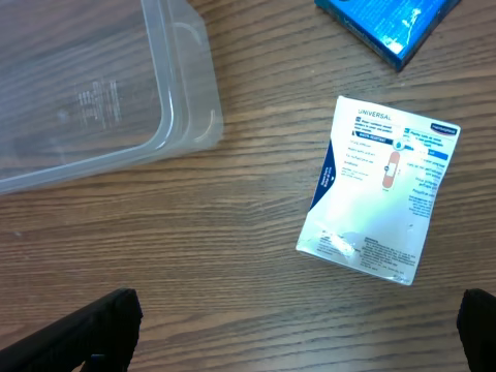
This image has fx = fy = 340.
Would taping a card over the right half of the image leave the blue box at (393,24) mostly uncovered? No.
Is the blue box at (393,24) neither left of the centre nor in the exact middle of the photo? Yes.
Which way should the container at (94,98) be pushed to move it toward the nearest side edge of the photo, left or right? Left.
